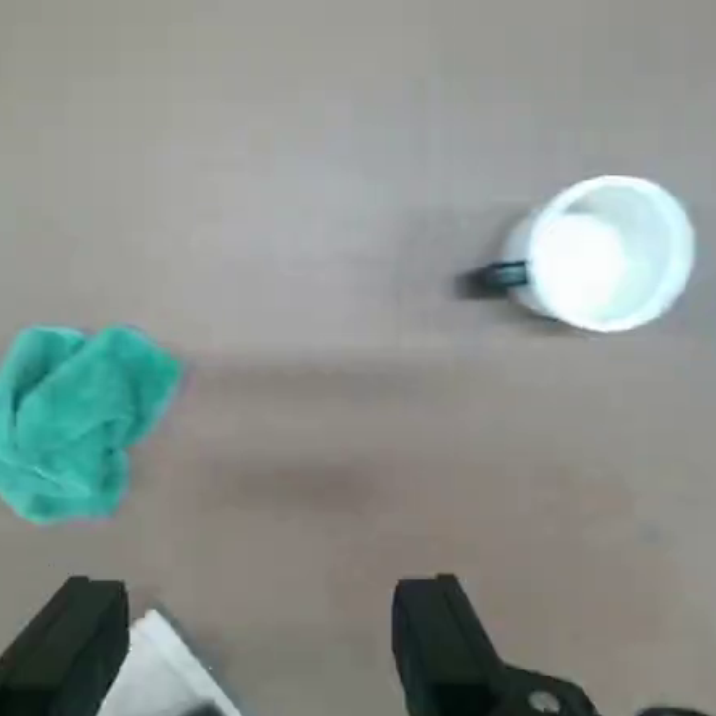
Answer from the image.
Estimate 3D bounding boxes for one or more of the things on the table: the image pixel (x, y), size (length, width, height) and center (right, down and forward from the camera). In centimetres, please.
- white mug: [605, 255]; [10.3, 9.5, 9.2]; [15.0, -7.0, 44.3] cm

